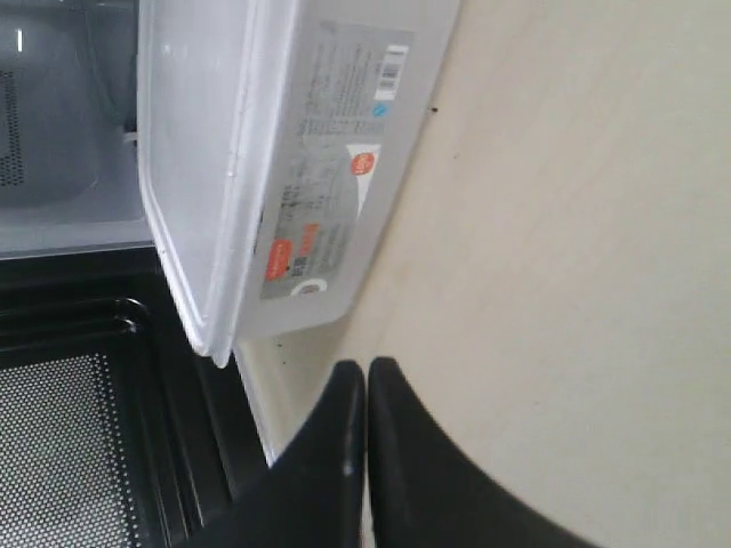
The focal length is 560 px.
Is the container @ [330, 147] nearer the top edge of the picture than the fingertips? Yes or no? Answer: Yes
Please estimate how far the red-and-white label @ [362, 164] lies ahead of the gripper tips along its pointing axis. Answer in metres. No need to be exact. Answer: 0.08
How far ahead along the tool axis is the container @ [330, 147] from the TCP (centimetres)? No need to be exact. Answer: 7
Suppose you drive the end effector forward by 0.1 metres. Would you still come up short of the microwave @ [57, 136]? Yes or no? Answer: Yes
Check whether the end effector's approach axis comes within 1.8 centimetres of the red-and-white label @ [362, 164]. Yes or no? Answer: No
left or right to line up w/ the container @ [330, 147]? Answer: left
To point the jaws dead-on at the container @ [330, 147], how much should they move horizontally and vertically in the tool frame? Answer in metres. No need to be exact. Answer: left 0.01, up 0.04
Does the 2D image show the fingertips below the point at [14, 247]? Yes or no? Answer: Yes
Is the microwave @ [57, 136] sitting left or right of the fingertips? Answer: left
